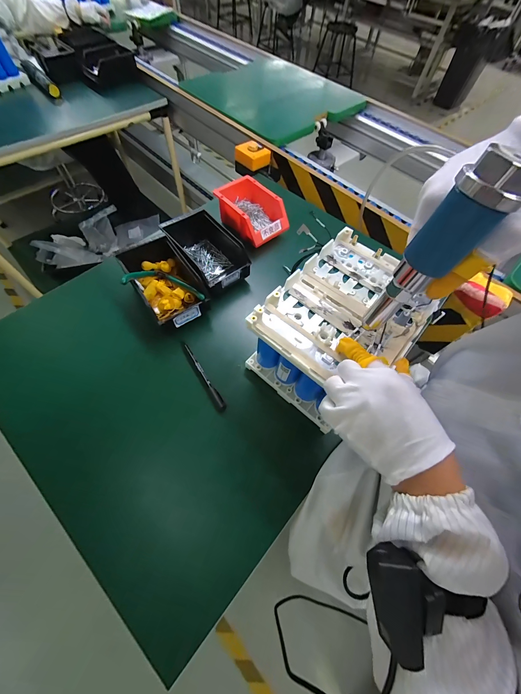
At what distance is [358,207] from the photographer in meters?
0.68

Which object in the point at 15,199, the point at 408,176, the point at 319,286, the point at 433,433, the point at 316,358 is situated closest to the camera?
the point at 433,433

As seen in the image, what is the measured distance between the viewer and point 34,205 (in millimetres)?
1918

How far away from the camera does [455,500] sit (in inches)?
7.97

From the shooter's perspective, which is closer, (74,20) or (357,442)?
(357,442)

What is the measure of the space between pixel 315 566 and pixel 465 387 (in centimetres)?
33.1

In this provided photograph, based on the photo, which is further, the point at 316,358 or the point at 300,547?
the point at 300,547

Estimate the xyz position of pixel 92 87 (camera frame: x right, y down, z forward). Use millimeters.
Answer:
(-698, -1085, 1064)

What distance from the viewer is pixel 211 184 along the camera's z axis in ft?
5.60

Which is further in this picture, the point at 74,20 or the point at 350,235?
the point at 74,20

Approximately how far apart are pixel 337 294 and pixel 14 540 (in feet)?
5.15

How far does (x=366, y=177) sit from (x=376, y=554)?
1.35 metres

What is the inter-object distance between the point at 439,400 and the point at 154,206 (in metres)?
2.03

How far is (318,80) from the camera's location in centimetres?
122.5

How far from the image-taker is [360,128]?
1.03 metres

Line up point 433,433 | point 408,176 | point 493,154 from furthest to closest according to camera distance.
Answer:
point 408,176 > point 433,433 > point 493,154

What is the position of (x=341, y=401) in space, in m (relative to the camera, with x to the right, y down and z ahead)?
(0.079, 0.053, 0.248)

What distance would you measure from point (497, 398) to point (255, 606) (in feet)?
3.89

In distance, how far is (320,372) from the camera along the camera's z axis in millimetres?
298

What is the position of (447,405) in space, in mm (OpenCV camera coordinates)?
(216, 68, 295)

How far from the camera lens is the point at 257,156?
75.5 centimetres

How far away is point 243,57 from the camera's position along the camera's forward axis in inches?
55.24

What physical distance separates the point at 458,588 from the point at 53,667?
1612 mm
